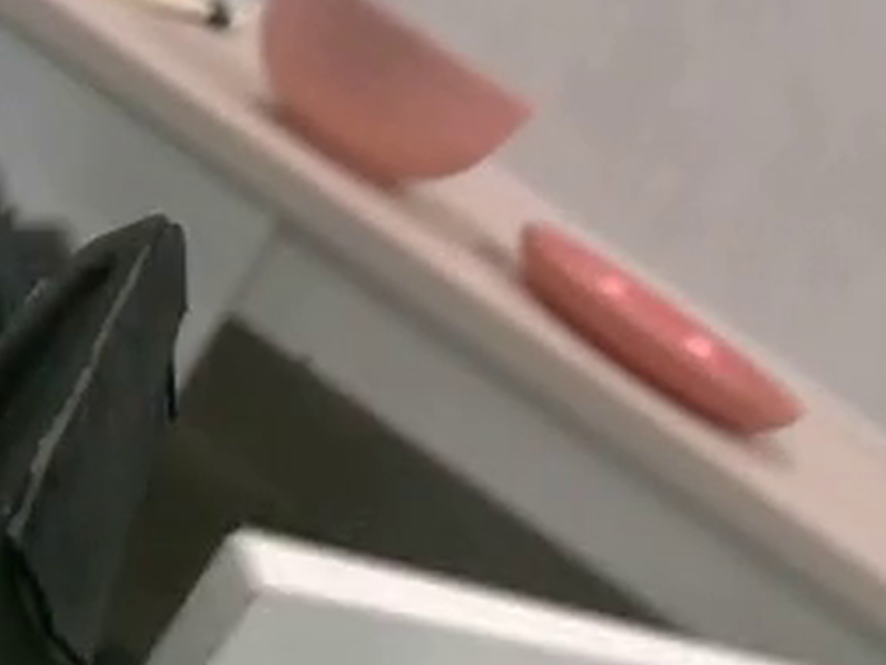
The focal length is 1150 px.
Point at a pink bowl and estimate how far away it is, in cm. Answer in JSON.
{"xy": [390, 103], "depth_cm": 52.5}
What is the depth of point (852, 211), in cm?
102.7
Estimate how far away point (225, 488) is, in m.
0.509
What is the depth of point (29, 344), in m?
0.095
